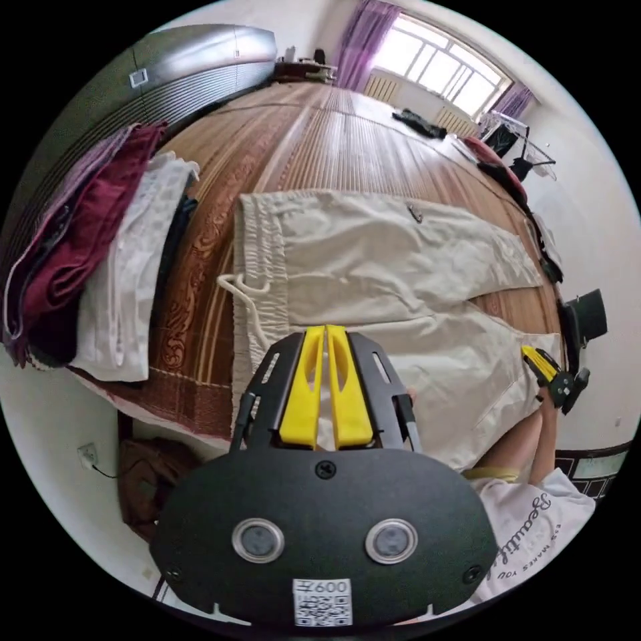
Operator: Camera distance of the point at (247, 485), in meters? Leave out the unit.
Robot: 0.041
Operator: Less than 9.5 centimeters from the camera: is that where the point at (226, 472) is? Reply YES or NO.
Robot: YES
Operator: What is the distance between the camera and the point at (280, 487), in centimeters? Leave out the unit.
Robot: 4.2
